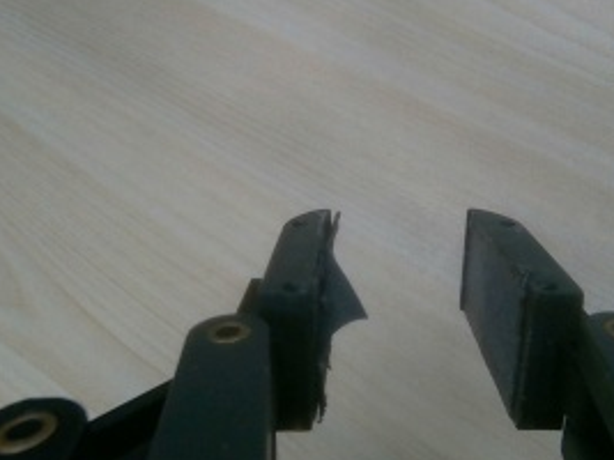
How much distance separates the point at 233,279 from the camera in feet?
0.528

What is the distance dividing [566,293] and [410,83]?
11.8 centimetres

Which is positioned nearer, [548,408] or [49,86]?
[548,408]

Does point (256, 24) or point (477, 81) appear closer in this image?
point (477, 81)

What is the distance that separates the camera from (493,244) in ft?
0.267

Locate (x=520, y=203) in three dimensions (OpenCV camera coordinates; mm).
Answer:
(66, -8, 149)

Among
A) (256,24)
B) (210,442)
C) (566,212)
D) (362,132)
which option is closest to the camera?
(210,442)

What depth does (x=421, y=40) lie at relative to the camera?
174mm

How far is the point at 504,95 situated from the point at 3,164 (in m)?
0.182

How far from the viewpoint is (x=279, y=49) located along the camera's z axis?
18.5 cm

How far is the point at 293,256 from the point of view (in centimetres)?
8.7

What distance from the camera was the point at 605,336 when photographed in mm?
63

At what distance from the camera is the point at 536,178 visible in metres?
0.150

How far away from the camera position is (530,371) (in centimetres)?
7.1

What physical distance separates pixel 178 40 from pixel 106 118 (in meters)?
0.040

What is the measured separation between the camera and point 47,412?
6.3 cm

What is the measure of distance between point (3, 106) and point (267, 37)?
4.19 inches

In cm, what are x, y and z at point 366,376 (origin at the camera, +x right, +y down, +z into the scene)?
(1.7, 4.2, 14.3)

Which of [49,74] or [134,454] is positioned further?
[49,74]

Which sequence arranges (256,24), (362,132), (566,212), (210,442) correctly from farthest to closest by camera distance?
(256,24) → (362,132) → (566,212) → (210,442)

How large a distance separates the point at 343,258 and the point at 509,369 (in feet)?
0.276

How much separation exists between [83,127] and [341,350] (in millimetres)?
126

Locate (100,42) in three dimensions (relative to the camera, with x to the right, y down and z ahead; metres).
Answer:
(-0.081, -0.075, 0.204)
